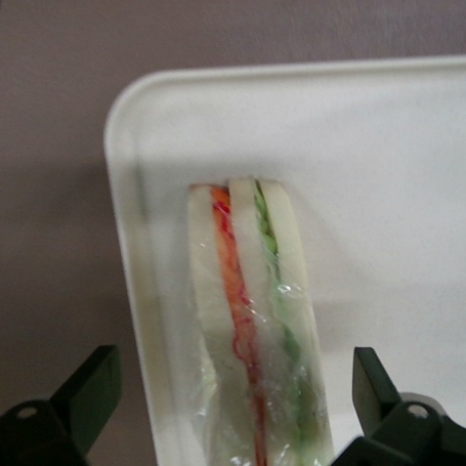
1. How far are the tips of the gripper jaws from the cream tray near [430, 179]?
about 12.6 cm
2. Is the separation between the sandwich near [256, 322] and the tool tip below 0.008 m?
no
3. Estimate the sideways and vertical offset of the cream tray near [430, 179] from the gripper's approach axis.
right by 9.4 cm, up by 6.8 cm
